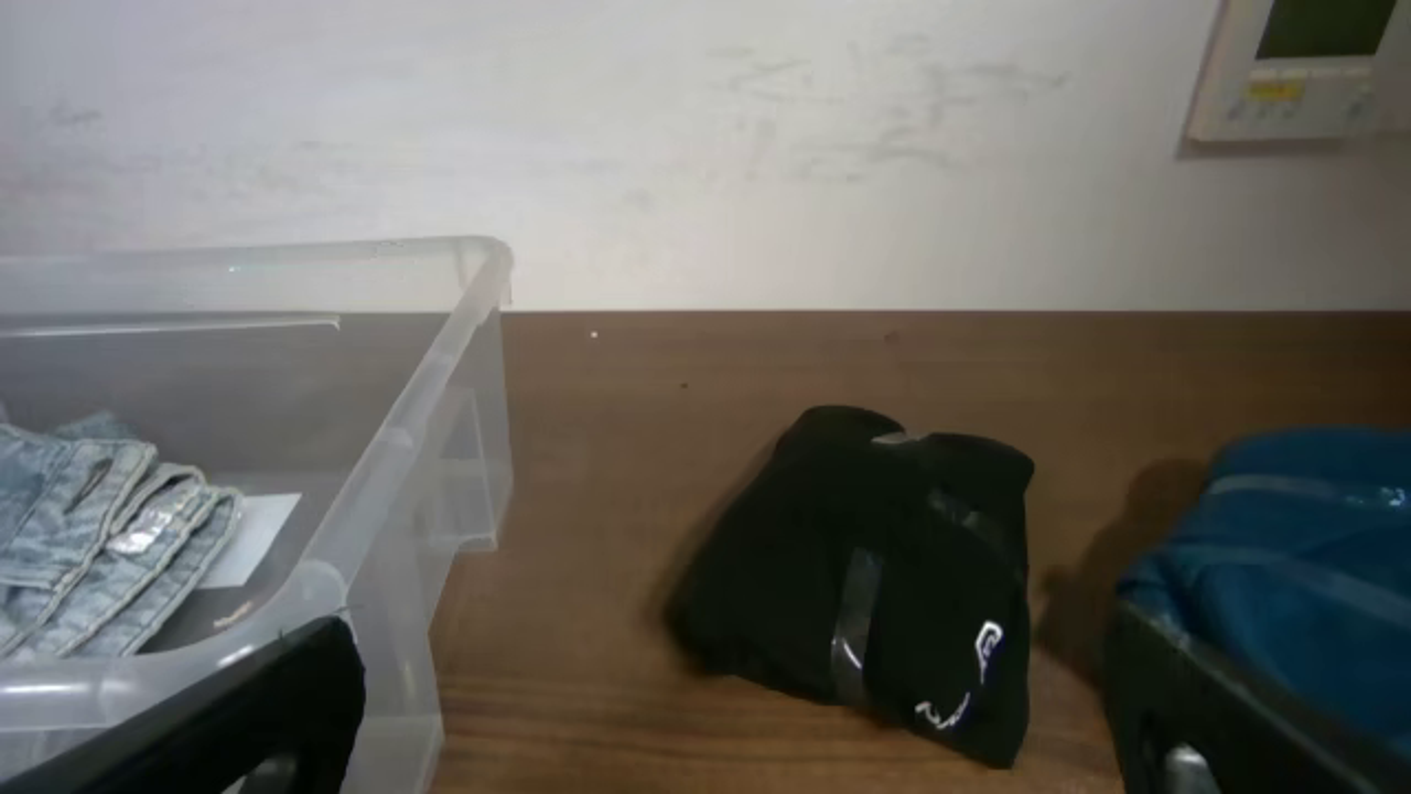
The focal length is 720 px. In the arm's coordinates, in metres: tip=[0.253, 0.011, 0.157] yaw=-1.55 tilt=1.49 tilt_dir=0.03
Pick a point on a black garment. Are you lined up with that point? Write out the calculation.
Black garment: at (909, 499)
Spot straight below the gripper: below the picture
Gap right in the picture ≈ 0.087 m
Gap up in the picture ≈ 0.181 m
Picture right, in the arm's axes = (cos(yaw), sin(yaw)) = (cos(-1.55), sin(-1.55)) = (0.021, -1.000)
Picture up, in the arm's axes = (-sin(yaw), cos(yaw)) = (1.000, 0.021)
Move = gap right × picture right + gap up × picture up = 0.087 × (0.021, -1.000) + 0.181 × (1.000, 0.021) = (0.183, -0.083) m
New position = tip + move = (0.253, 0.011) + (0.183, -0.083) = (0.436, -0.072) m
Distance to move = √(0.183² + (-0.083)²) = 0.201 m
Lined up (within 0.02 m)? 0.201 ≥ 0.02, so no
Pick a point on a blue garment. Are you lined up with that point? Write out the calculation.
Blue garment: at (1275, 574)
Spot straight below the gripper: below the picture
Gap right in the picture ≈ 0.214 m
Gap up in the picture ≈ 0.135 m
Picture right, in the arm's axes = (cos(yaw), sin(yaw)) = (cos(-1.55), sin(-1.55)) = (0.021, -1.000)
Picture up, in the arm's axes = (-sin(yaw), cos(yaw)) = (1.000, 0.021)
Move = gap right × picture right + gap up × picture up = 0.214 × (0.021, -1.000) + 0.135 × (1.000, 0.021) = (0.139, -0.211) m
New position = tip + move = (0.253, 0.011) + (0.139, -0.211) = (0.392, -0.200) m
Distance to move = √(0.139² + (-0.211)²) = 0.253 m
Lined up (within 0.02 m)? 0.253 ≥ 0.02, so no
